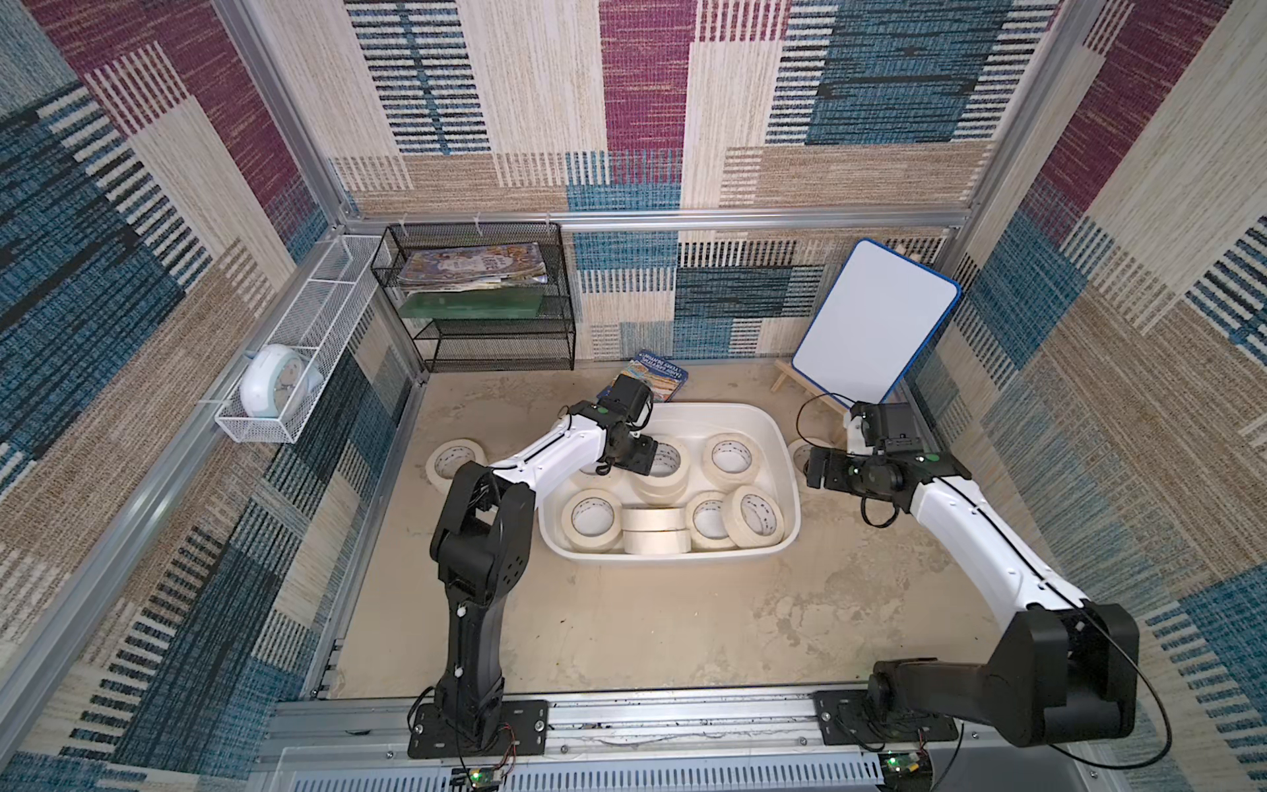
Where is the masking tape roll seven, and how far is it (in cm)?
(652, 518), 87.1 cm
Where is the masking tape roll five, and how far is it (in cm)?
(592, 519), 97.3 cm
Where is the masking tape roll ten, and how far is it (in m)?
(752, 517), 0.959 m
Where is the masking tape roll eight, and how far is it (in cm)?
(634, 540), 85.2 cm
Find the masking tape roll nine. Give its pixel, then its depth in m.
(706, 528), 0.943 m
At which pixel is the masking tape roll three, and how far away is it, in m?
(730, 460), 1.050 m
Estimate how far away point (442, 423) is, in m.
1.142
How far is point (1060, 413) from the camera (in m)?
0.796
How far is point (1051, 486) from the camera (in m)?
0.817
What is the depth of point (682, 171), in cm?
91.6
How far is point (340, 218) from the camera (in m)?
0.934
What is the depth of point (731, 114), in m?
0.837
